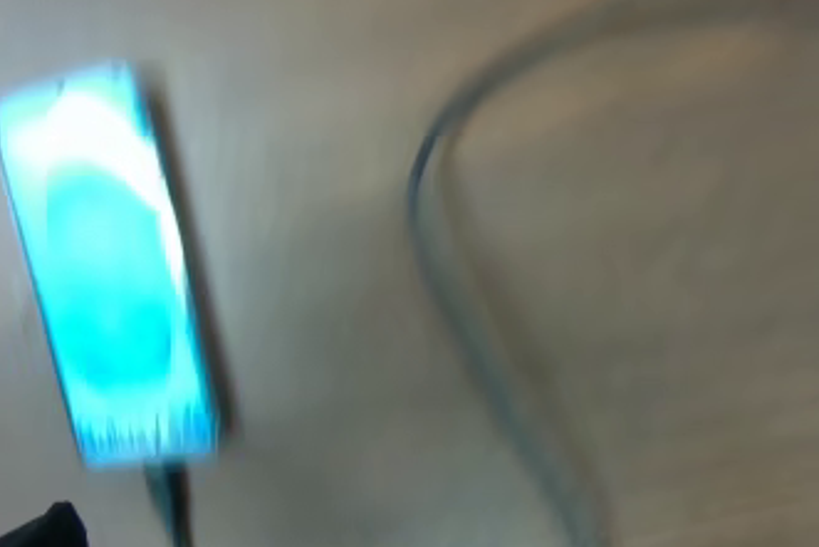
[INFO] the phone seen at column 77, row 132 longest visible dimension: 0.154 meters
